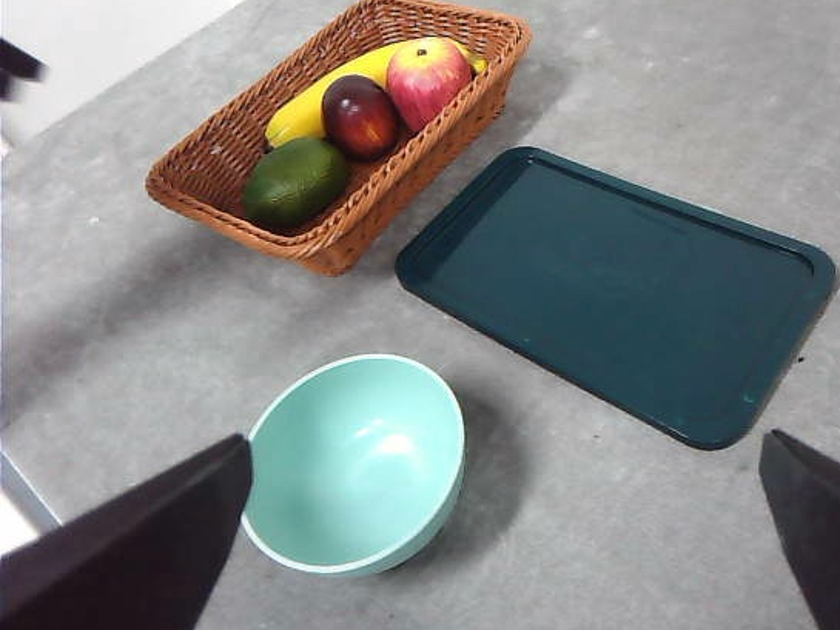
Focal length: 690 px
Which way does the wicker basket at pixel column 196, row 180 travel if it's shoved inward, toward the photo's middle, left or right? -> right
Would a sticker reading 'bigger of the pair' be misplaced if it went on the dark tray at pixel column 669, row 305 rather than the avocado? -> no
